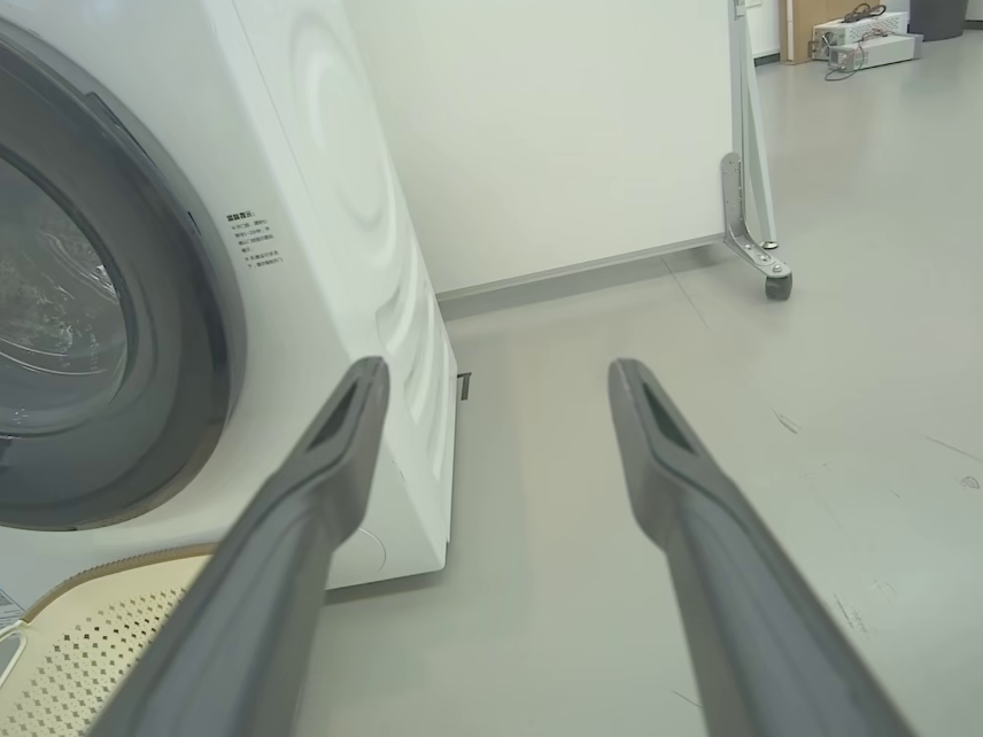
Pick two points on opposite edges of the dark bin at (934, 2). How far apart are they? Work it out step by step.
Real span ≈ 22.6 cm
Endpoints: (910, 3), (967, 1)
Apparent span = sqrt((967 - 910)^2 + (3 - 1)^2) = 57 px
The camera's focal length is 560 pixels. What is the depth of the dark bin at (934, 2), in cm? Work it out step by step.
Distance from the camera = focal length * real span / apparent span = 560 * 22.6 / 57 = 222.0 cm
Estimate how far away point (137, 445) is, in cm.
48.8
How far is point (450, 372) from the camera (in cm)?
93.4
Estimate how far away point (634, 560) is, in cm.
59.1
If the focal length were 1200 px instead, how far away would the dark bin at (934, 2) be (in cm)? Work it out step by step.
Distance from the camera = focal length * real span / apparent span = 1200 * 22.6 / 57 = 475.8 cm
